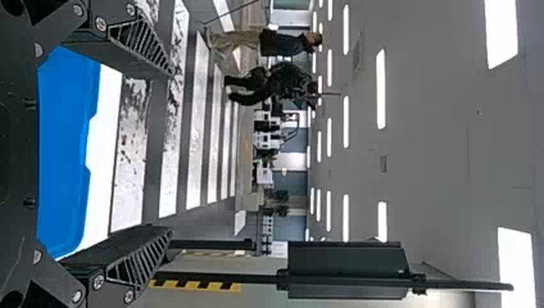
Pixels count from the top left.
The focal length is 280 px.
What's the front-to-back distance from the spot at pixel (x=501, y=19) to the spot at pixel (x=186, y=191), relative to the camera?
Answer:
Approximately 4.1 ft.
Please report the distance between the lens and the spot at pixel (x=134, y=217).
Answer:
Approximately 6.9 ft.
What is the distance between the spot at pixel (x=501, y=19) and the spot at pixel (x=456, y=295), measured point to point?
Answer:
Approximately 7.1 ft.
